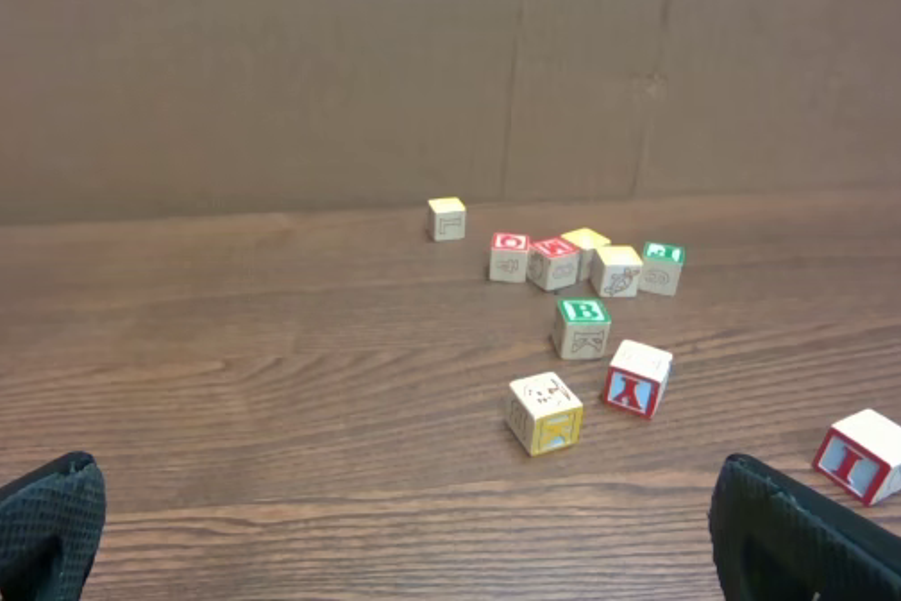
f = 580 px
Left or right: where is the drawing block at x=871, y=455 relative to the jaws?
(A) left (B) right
(B) right
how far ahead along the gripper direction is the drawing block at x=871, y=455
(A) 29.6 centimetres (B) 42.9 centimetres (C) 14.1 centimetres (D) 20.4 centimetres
(C) 14.1 centimetres
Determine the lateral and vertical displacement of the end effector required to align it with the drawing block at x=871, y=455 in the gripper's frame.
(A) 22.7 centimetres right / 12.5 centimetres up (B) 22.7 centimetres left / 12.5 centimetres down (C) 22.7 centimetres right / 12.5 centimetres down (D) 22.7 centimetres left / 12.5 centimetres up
(C) 22.7 centimetres right / 12.5 centimetres down
